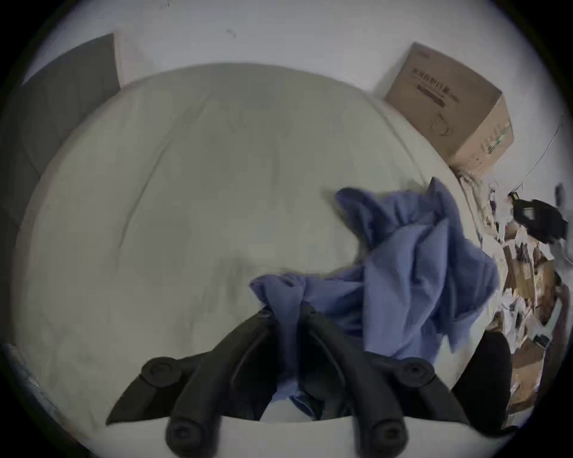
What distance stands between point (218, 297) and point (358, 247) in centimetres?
14.1

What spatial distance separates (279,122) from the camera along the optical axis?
24.8 centimetres

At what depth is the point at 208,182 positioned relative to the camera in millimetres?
163

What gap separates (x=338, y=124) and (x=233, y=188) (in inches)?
10.56

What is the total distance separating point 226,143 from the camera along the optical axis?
0.198 metres

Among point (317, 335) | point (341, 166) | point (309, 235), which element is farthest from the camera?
point (341, 166)

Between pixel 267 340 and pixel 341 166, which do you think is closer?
pixel 267 340

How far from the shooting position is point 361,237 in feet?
0.570

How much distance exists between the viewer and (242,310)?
0.388 ft

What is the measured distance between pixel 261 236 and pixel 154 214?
0.366ft

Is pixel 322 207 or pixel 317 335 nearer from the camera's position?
pixel 317 335

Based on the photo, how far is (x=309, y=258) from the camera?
150 mm

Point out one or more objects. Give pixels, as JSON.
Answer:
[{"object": "shirt", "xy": [418, 263]}, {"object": "grey padded panel", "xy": [62, 109]}]

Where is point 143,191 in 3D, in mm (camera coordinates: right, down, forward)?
(-160, -43, 141)

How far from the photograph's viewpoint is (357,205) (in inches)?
6.98

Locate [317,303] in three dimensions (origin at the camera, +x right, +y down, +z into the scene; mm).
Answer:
(25, 60, 128)

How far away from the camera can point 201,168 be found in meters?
0.170

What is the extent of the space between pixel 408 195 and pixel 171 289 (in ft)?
1.049
